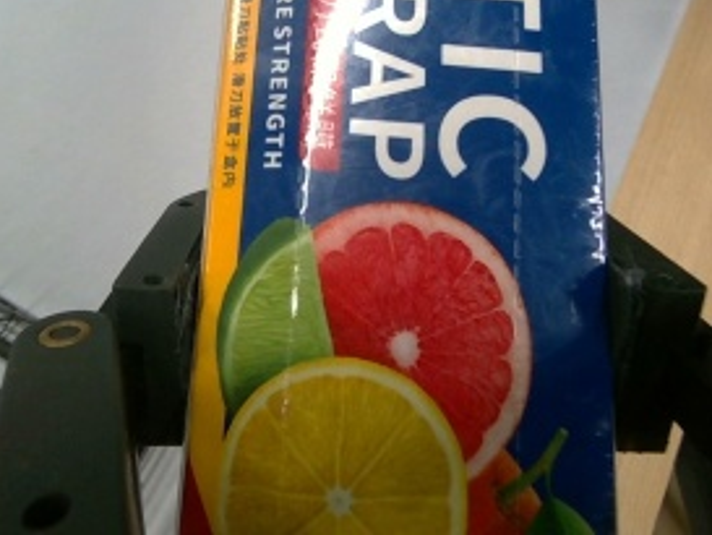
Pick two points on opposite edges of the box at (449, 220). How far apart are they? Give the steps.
True size ~ 5.6 cm
Endpoints: (207, 220), (603, 220)
Size in the image = 603 - 207 = 396 px
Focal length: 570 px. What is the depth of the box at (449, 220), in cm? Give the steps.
Distance from the camera = focal length * true size / size in the image = 570 * 5.6 / 396 = 8.1 cm
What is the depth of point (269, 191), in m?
0.079
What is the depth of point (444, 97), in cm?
8.2
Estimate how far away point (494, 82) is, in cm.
8.3
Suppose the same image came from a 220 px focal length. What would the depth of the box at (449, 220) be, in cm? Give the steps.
Distance from the camera = focal length * true size / size in the image = 220 * 5.6 / 396 = 3.1 cm
